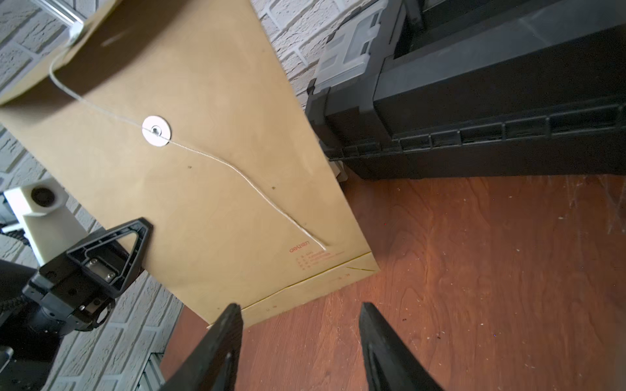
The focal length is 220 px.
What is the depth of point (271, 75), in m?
0.166
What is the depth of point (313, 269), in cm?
25.8
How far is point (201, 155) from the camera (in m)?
0.195
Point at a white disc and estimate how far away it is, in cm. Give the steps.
Location: (155, 123)
Edge pixels: (142, 131), (170, 131)
Size in pixels = 170 - 142 = 28 px
Physical size ≈ 2.4 cm
Distance from the camera = focal length * physical size / size in pixels = 220 * 2.4 / 28 = 18.9 cm
